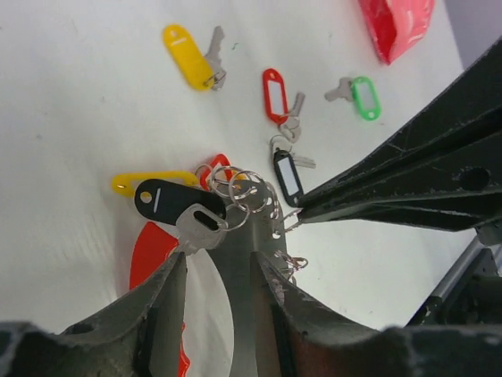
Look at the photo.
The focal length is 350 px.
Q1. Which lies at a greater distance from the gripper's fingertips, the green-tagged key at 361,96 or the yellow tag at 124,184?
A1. green-tagged key

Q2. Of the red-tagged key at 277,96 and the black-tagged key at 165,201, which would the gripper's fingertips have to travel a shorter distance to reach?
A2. black-tagged key

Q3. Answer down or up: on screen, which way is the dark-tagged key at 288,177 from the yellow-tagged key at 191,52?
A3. down

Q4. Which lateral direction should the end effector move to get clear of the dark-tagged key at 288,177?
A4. left

